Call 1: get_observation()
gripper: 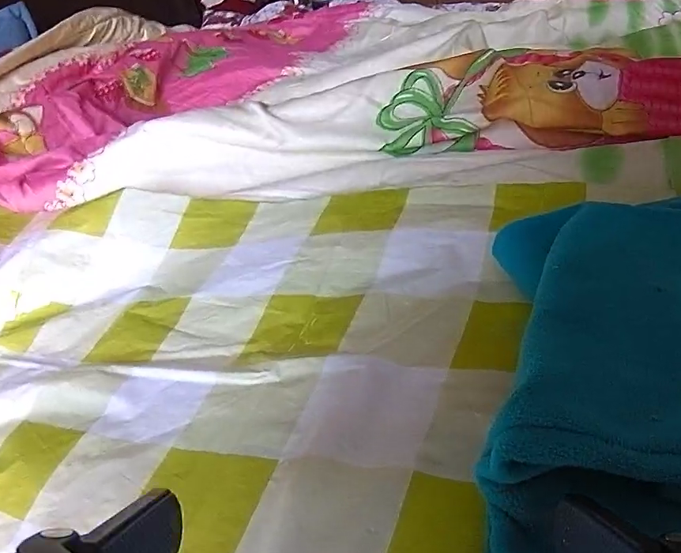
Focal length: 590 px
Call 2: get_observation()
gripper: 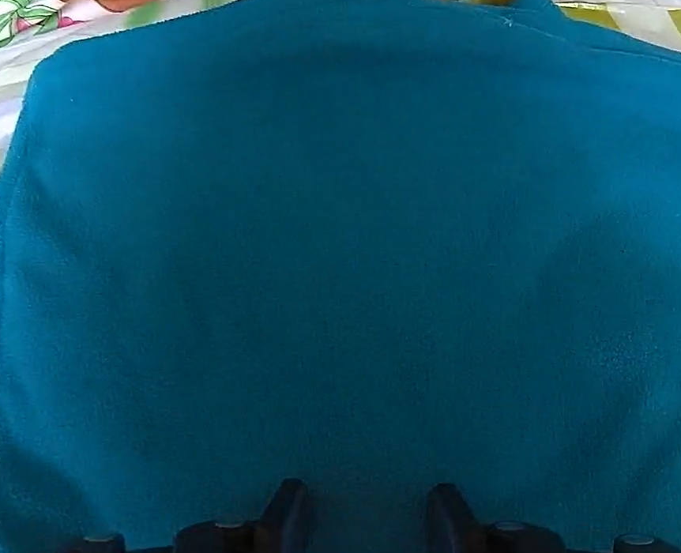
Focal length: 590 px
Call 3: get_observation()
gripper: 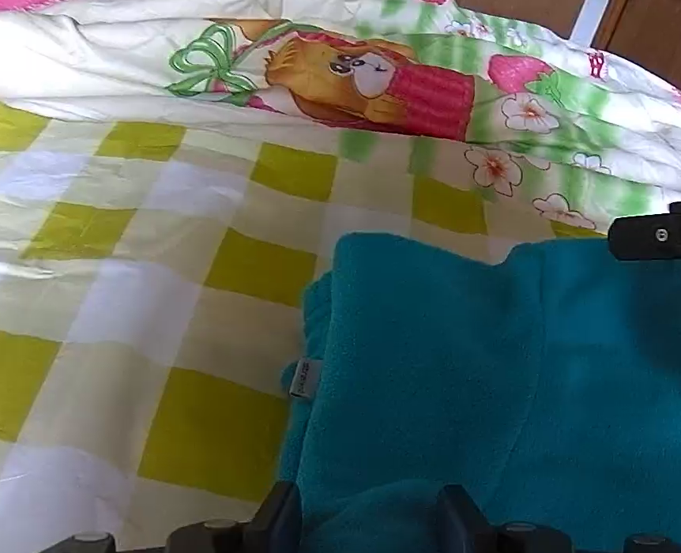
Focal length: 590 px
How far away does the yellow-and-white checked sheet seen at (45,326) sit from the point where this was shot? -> 247 mm
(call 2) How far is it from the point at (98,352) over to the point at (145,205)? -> 50 mm
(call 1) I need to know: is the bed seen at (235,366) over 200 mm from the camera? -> Yes
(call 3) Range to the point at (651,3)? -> 2258 mm
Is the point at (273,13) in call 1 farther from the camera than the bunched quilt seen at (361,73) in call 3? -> Yes
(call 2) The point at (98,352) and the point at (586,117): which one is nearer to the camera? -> The point at (98,352)
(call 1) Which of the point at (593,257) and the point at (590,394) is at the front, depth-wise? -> The point at (590,394)
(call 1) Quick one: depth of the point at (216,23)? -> 1266 mm
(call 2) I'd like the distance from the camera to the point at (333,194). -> 173 mm
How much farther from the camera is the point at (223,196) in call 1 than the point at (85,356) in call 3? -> 200 mm
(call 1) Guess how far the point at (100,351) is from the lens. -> 328 mm
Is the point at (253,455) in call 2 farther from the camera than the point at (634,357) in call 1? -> No
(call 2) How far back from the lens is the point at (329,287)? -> 158 mm
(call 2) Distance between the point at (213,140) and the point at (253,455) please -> 103 mm
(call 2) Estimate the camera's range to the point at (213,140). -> 186 mm
